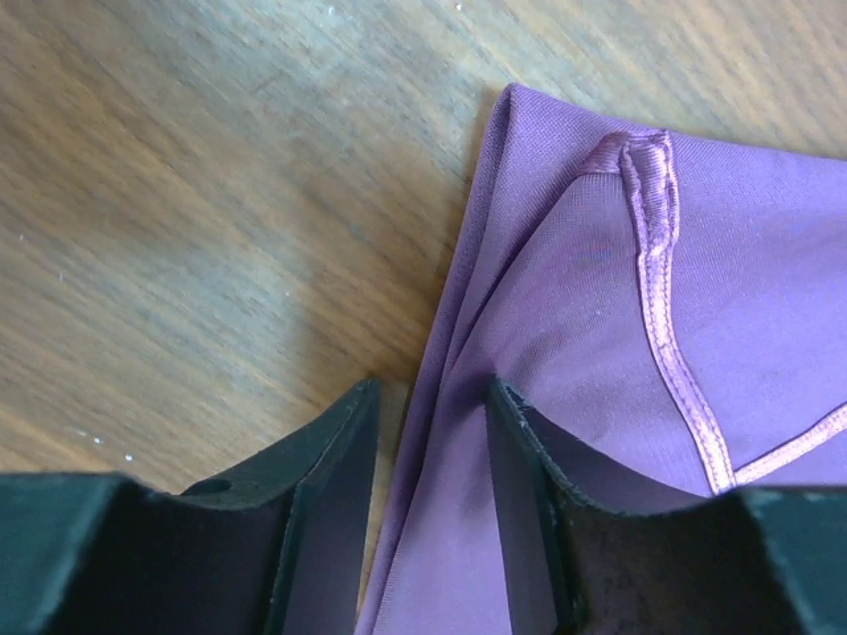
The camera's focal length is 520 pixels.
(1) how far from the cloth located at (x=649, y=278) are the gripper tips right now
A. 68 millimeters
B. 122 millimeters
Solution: A
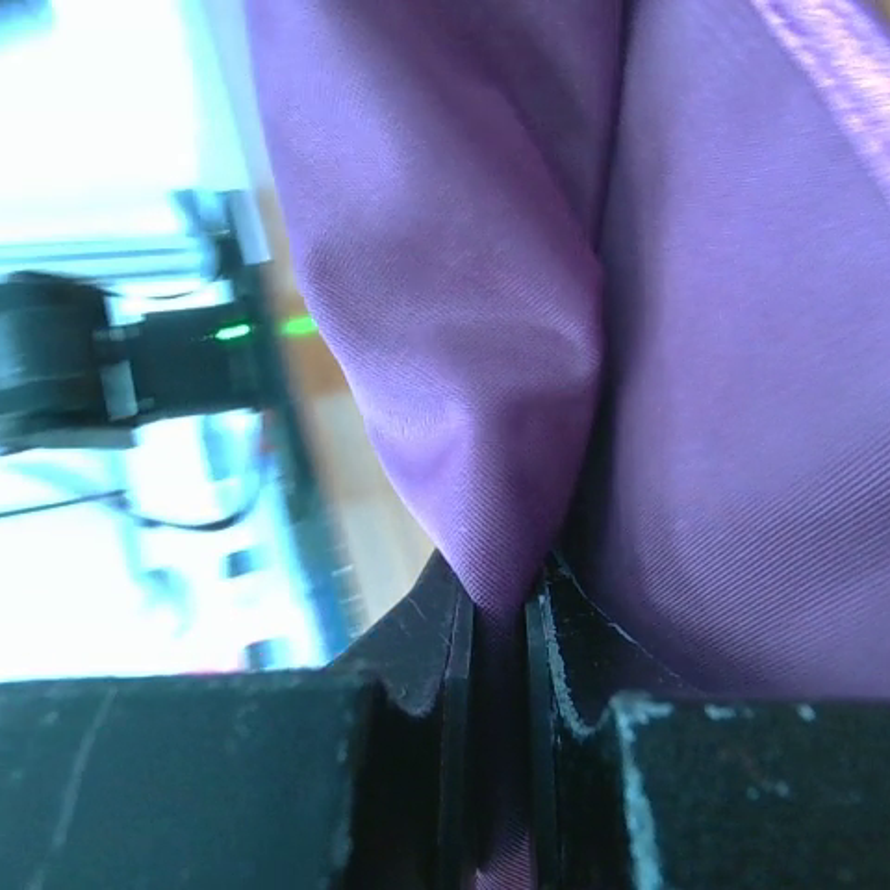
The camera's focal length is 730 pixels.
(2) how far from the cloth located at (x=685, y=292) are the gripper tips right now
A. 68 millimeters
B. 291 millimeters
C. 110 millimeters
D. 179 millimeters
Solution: A
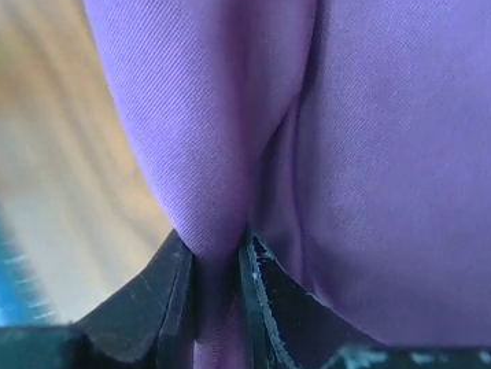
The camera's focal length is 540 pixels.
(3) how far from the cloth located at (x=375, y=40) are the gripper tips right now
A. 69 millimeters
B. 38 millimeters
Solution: A
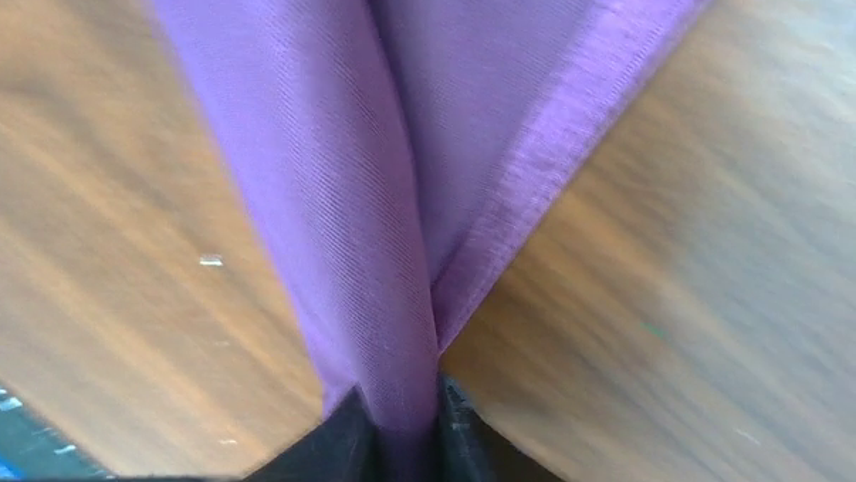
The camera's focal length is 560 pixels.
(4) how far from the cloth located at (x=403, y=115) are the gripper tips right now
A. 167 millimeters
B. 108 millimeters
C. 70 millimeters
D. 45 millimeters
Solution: C
